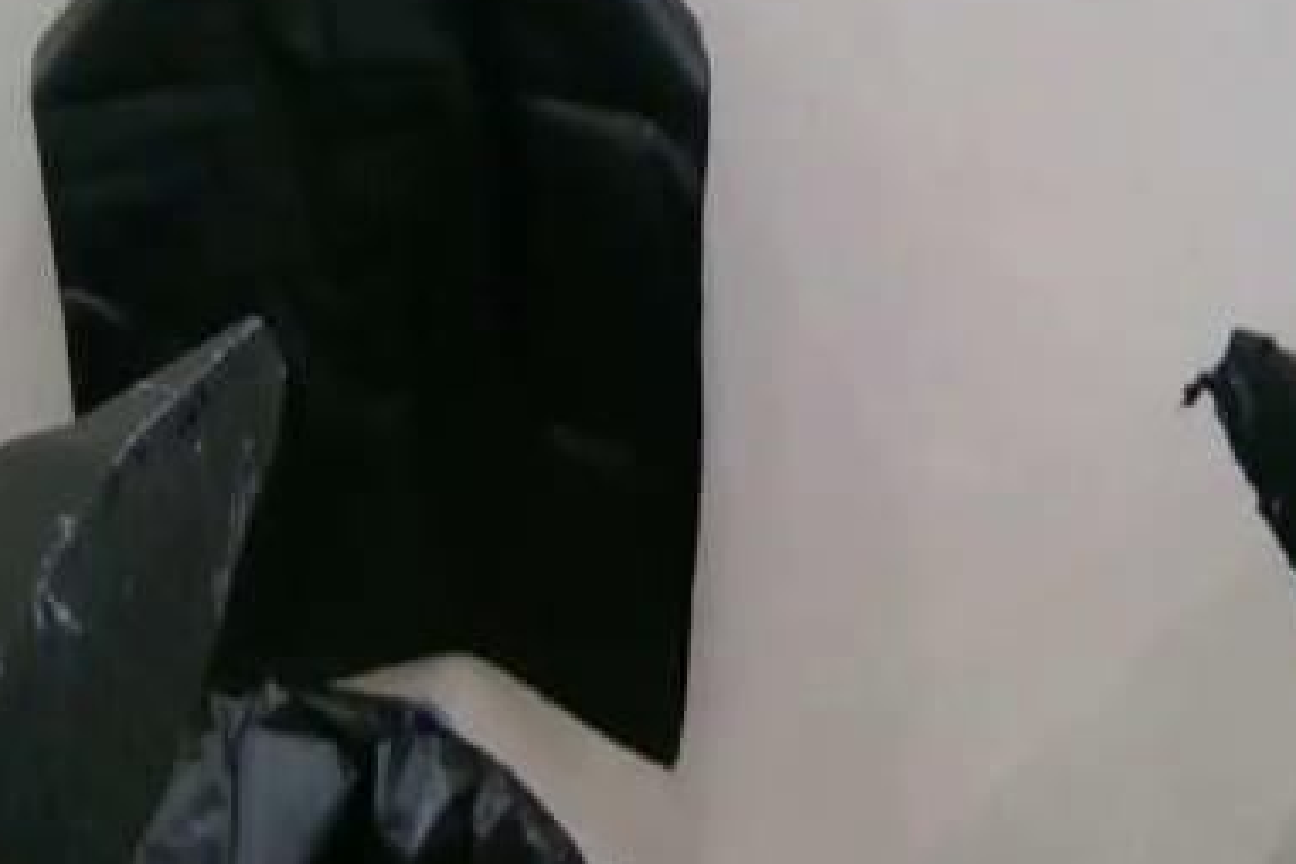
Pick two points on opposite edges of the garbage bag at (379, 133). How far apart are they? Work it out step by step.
Physical span ≈ 27.2 cm
Edges: (37, 126), (704, 141)
Span in the image = √((704 − 37)² + (141 − 126)²) = 667 px
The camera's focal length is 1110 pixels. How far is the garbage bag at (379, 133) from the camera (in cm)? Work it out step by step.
Distance from the camera = focal length × physical span / span in the image = 1110 × 27.2 / 667 = 45.3 cm
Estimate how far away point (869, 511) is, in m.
0.564
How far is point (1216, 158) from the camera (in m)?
0.517
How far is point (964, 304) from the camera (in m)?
0.536
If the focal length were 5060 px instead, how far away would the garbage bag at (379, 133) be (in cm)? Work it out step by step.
Distance from the camera = focal length × physical span / span in the image = 5060 × 27.2 / 667 = 206.3 cm
